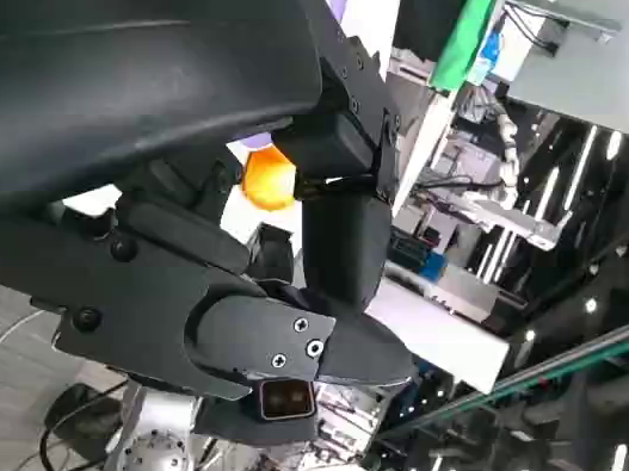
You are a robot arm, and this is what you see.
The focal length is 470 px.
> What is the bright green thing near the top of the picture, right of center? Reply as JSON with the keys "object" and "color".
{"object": "flat piece of material, exact type unclear", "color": "green"}
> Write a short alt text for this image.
A close-up of a black robotic gripper with a cluttered, brightly lit workspace tilted behind it.
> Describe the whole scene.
Dark mechanical gripper parts with visible screws fill much of the left and center of the view, with a bright orange object partly visible between them. Behind them is a tilted view of a busy indoor workspace with white surfaces, cables and equipment. Rows of bright lights shine against a dark ceiling on the right.
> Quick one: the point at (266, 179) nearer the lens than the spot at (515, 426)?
Yep
